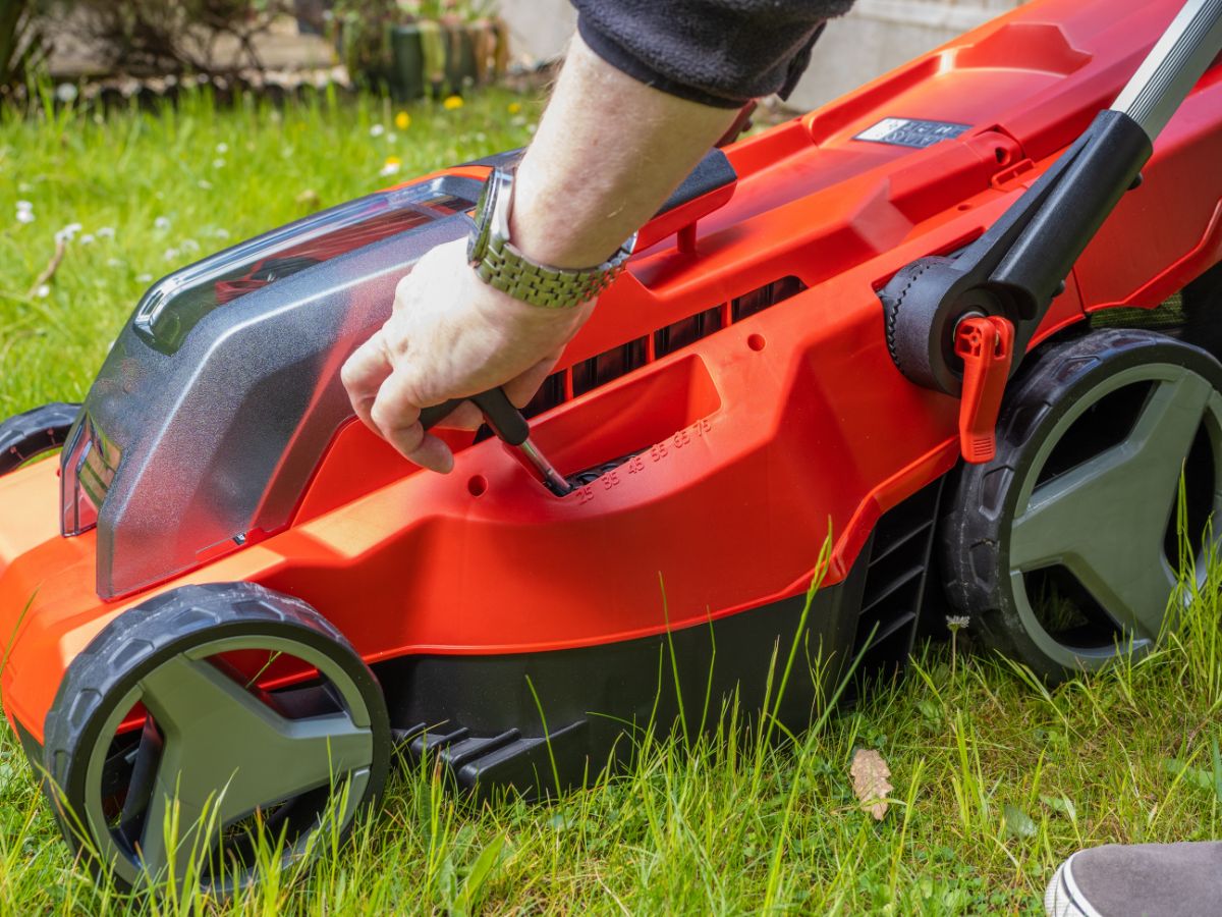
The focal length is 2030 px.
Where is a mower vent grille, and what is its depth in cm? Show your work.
Position in the image: (658, 344)
Opposite edges: (523, 411), (799, 281)
Apparent span = √((799 − 523)² + (411 − 281)²) = 305 px
Actual span ≈ 17.7 cm
Depth = focal length × actual span ÷ apparent span = 2030 × 17.7 ÷ 305 = 117.8 cm
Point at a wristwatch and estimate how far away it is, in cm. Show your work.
Position in the image: (524, 269)
Opposite edges: (476, 221), (594, 295)
Apparent span = √((594 − 476)² + (295 − 221)²) = 139 px
Actual span ≈ 6.3 cm
Depth = focal length × actual span ÷ apparent span = 2030 × 6.3 ÷ 139 = 92.0 cm
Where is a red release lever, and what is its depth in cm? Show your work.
Position in the image: (983, 381)
Opposite edges: (977, 464), (989, 316)
Apparent span = √((989 − 977)² + (464 − 316)²) = 148 px
Actual span ≈ 8.3 cm
Depth = focal length × actual span ÷ apparent span = 2030 × 8.3 ÷ 148 = 113.8 cm
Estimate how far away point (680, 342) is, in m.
1.19
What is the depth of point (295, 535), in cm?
109.9
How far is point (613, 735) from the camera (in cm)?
115.3
